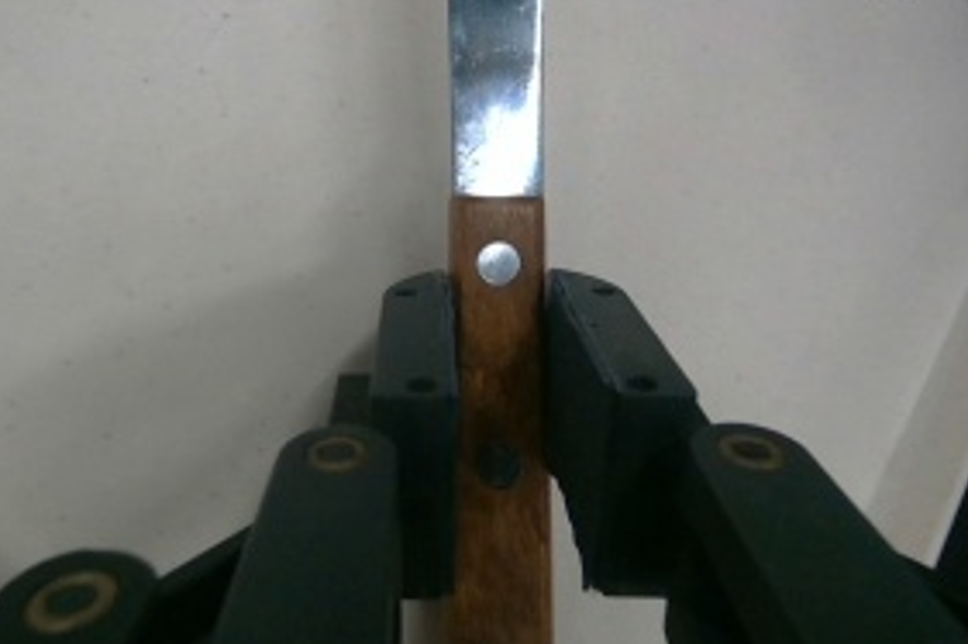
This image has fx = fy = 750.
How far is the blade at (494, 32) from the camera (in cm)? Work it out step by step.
Actual size ≈ 1.0 cm
Edge pixels: (452, 32), (539, 32)
Size in pixels = 539 - 452 = 87 px
Depth = focal length · actual size / size in pixels = 750 · 1.0 / 87 = 8.6 cm
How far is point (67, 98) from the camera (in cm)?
9.9
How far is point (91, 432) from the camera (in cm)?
9.5
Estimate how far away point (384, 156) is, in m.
0.122
